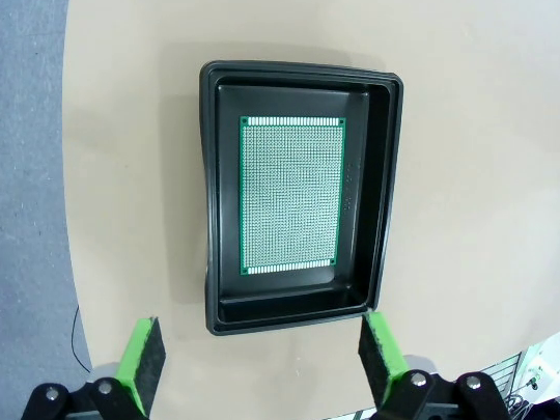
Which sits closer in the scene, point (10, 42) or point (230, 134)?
point (230, 134)

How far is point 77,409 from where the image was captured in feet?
0.259

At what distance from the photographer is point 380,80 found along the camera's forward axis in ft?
0.765

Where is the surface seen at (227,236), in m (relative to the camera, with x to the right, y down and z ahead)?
(-0.038, 0.020, 0.268)

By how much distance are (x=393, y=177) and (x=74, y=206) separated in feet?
0.739

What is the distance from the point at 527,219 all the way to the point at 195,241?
1.221 feet

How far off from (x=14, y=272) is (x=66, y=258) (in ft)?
0.706

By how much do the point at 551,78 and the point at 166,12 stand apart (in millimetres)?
407

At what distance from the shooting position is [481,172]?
33.2 centimetres

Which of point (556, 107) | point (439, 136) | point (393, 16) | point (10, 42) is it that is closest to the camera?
point (393, 16)

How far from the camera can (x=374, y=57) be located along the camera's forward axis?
0.265m

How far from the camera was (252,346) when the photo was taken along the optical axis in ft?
1.010

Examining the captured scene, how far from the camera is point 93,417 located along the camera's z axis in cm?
8.0

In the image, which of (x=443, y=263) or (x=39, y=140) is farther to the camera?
(x=39, y=140)

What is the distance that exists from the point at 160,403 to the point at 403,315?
0.249 meters

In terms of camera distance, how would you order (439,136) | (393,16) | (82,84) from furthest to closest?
(439,136) > (393,16) > (82,84)

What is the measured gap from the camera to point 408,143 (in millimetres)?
295

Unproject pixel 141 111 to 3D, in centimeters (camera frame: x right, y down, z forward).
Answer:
(-9.0, -6.5, 22.8)

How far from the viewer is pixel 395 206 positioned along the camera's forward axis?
12.17 inches

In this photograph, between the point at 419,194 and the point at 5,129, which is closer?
the point at 419,194

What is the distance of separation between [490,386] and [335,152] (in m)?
0.207

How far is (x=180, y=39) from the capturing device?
8.72 inches

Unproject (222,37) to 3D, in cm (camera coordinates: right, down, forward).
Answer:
(-3.7, -11.4, 22.9)
